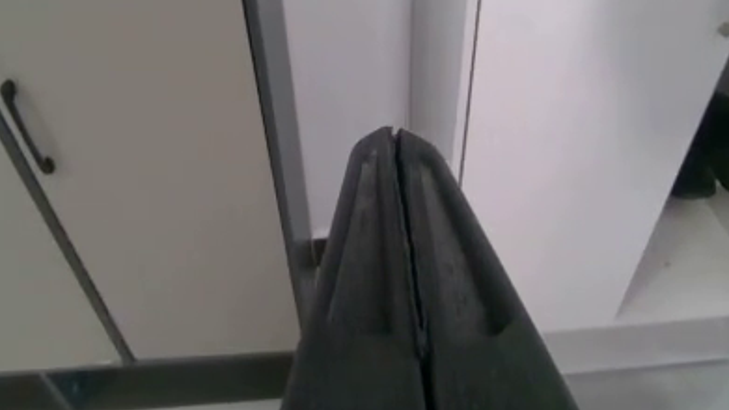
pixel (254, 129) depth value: 0.562 m.
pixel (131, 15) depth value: 0.472 m.
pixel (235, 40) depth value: 0.494 m.
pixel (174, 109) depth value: 0.539 m.
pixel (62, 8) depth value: 0.464 m.
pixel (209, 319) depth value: 0.783 m.
